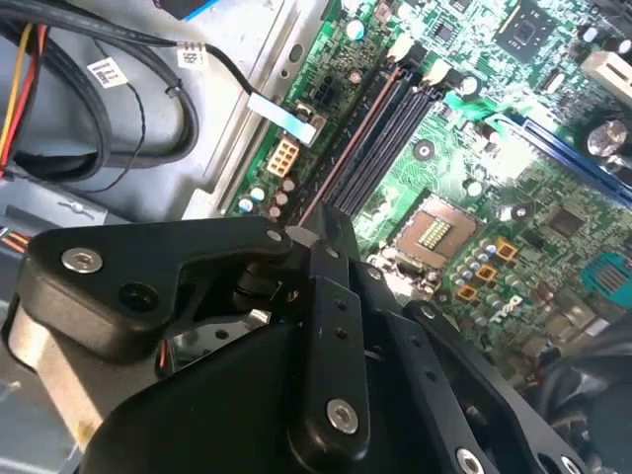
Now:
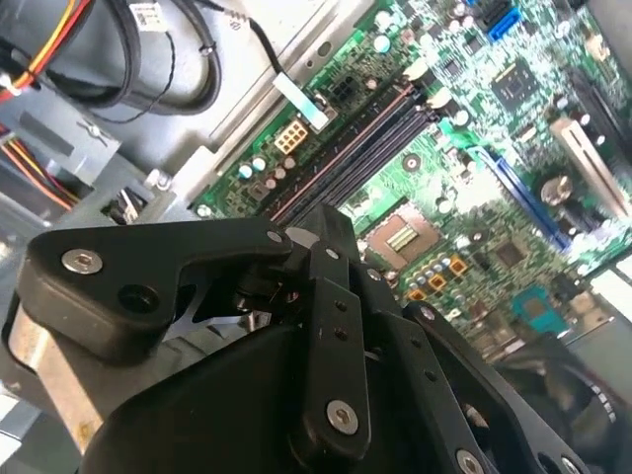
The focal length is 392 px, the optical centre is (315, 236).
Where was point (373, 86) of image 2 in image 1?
[357, 79]
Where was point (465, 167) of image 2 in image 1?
[487, 139]
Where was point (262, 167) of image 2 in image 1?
[261, 196]
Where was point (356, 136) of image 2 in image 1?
[351, 139]
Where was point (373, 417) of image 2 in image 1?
on the gripper
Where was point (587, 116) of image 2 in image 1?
[626, 41]
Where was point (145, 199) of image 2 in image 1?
hidden
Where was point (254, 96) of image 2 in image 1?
[236, 124]
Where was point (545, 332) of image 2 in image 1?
[631, 307]
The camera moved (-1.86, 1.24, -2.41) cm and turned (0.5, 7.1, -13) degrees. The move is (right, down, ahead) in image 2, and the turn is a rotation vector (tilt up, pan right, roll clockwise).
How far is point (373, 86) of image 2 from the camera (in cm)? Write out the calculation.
Match in image 1: (357, 79)
Lens distortion: small
Corrected for the turn = (357, 79) rotated by (-0.5, -7.1, 13) degrees = (342, 92)
Shift in x = 342 - 373 = -31 px
Pixels from centre = 342 - 315 = 27 px
Depth = (focal length · move right - pixels from centre · move ahead) / shift = (392 · (-1.86) - 27 · (-2.41)) / (-31) = (-729.12 - (-65.07)) / (-31) = -664.05 / (-31) = 21.4 cm
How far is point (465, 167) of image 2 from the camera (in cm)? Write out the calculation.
Match in image 1: (487, 139)
Lens distortion: small
Corrected for the turn = (487, 139) rotated by (-0.5, -7.1, 13) degrees = (448, 181)
Shift in x = 448 - 465 = -17 px
Pixels from centre = 448 - 315 = 133 px
Depth = (focal length · move right - pixels from centre · move ahead) / shift = (392 · (-1.86) - 133 · (-2.41)) / (-17) = (-729.12 - (-320.53)) / (-17) = -408.59 / (-17) = 24.0 cm
